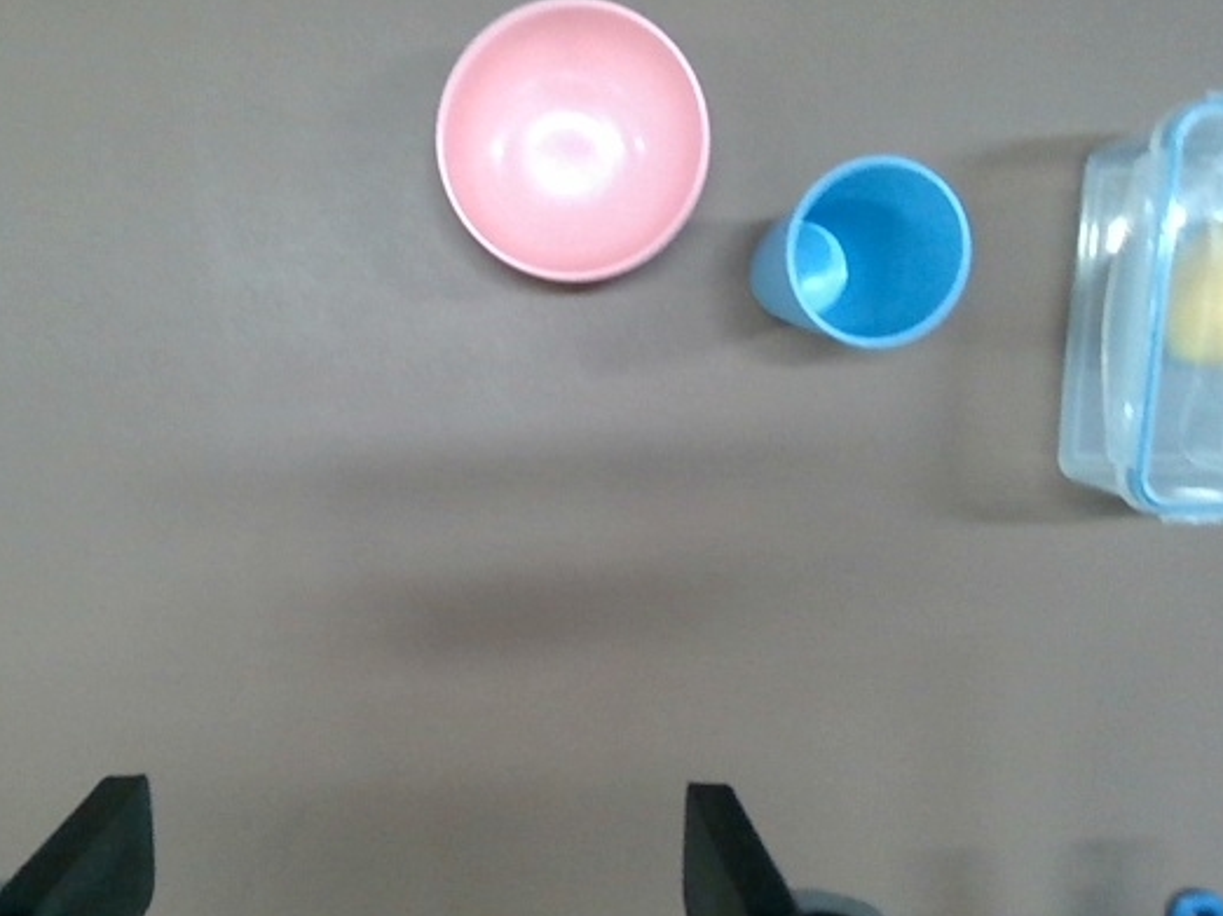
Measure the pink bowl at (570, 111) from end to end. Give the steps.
True size ≈ 14.0 cm
Edges: (475, 40), (672, 237)
Size in the image = sqrt((672 - 475)^2 + (237 - 40)^2) = 279 px
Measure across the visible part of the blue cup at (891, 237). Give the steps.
True size ≈ 8.6 cm
Edges: (804, 329), (943, 183)
Size in the image = sqrt((943 - 804)^2 + (329 - 183)^2) = 202 px
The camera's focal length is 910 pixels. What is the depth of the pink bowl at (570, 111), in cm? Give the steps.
Depth = focal length * true size / size in the image = 910 * 14.0 / 279 = 45.7 cm
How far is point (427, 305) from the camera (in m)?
0.512
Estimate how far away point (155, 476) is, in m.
0.524
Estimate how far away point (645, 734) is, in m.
0.548
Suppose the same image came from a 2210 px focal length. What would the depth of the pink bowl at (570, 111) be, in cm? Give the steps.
Depth = focal length * true size / size in the image = 2210 * 14.0 / 279 = 110.9 cm
